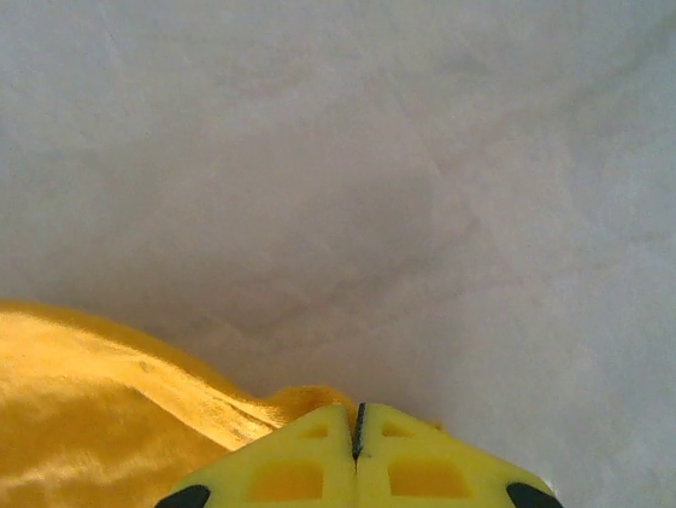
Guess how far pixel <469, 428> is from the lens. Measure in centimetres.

It's about 16.8 centimetres away.

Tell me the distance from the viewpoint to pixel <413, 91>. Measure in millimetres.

It's about 158 millimetres away.

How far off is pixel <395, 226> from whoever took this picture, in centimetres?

16.3 centimetres from the camera.

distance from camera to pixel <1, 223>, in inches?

7.0 inches from the camera.

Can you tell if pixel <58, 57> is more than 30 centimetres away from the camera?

no

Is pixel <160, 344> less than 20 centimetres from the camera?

yes

